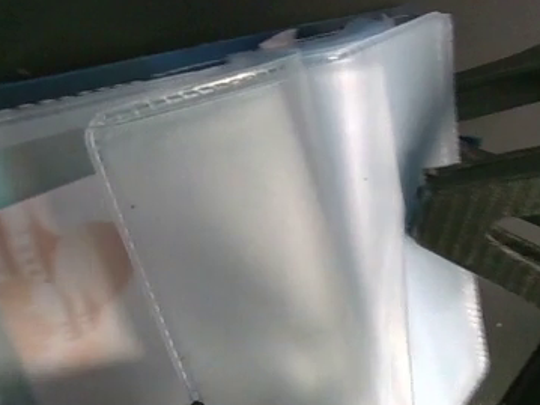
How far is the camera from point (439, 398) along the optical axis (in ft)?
0.469

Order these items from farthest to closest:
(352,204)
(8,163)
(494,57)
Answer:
(494,57)
(352,204)
(8,163)

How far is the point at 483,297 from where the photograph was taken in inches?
9.05

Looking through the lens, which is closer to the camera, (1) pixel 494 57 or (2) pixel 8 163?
(2) pixel 8 163

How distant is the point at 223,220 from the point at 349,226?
0.080 ft

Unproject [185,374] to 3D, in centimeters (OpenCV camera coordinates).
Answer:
(-1.3, 2.8, 9.6)

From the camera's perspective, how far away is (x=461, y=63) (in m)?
0.201

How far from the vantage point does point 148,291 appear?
9.3 centimetres

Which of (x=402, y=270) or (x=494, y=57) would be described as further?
(x=494, y=57)

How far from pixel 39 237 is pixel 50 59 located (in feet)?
0.093

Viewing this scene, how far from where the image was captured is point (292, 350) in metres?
0.099

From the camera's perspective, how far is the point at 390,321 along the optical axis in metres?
0.115

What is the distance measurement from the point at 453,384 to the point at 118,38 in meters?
0.113

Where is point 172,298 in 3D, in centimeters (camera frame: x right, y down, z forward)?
(-1.5, 1.5, 9.3)

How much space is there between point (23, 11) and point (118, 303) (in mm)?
44

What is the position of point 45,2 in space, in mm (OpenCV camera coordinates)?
(-33, -29, 94)

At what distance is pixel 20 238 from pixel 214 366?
3.5cm

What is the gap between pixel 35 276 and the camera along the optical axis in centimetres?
8.4

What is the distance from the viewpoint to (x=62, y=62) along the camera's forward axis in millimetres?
96

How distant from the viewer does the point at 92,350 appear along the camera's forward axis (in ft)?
0.293

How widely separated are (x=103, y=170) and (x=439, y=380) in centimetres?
9.9

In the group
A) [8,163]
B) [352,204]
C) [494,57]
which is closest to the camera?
[8,163]

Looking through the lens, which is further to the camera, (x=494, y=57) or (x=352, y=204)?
(x=494, y=57)
